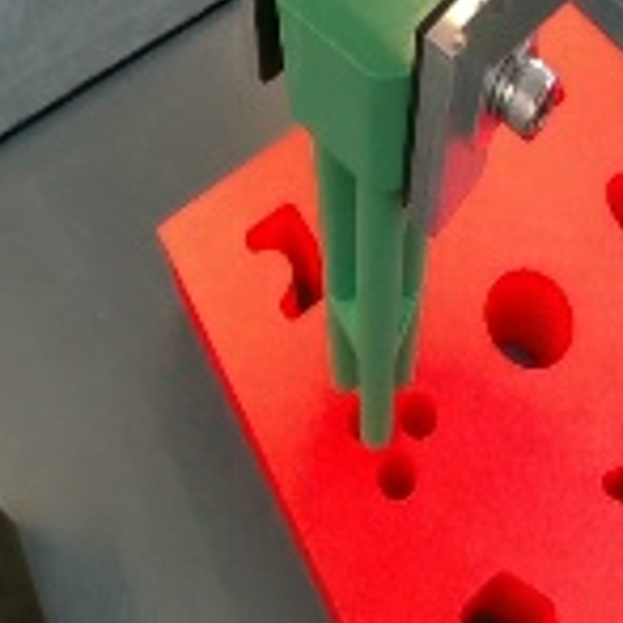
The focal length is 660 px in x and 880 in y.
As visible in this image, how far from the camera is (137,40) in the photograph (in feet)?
1.328

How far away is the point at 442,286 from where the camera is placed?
27.5 centimetres

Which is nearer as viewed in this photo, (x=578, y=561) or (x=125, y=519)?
(x=578, y=561)

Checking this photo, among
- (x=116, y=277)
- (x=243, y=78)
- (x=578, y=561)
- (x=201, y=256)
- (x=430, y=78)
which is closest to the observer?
(x=430, y=78)

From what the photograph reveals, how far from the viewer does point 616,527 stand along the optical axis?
234 mm

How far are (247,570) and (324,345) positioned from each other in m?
0.080

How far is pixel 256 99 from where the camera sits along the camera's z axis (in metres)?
0.388

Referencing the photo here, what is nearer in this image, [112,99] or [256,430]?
[256,430]

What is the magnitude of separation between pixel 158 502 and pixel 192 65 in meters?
0.205

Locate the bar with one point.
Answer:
(358, 175)

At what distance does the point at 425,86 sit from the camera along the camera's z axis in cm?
11.1

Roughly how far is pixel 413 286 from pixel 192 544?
0.153 metres

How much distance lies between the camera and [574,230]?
28.2cm

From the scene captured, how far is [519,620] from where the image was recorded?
252mm

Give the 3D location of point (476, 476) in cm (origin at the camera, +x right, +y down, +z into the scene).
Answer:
(6.1, 4.5, 24.4)

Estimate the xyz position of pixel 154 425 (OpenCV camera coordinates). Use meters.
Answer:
(-0.073, 0.040, 0.314)

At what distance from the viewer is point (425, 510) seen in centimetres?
24.1

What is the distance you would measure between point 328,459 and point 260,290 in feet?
0.208
